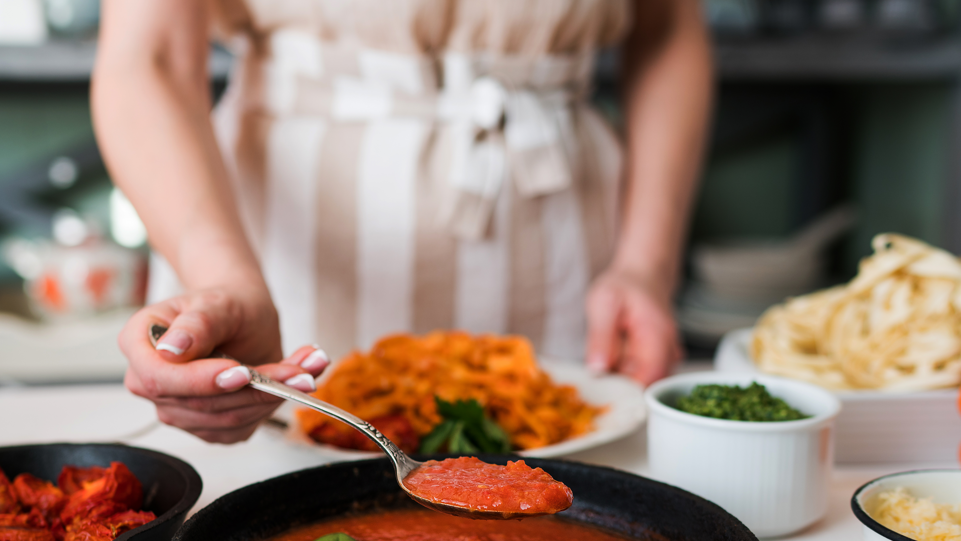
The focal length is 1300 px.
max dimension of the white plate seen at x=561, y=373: 24 cm
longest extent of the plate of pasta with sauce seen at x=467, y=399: 23 cm
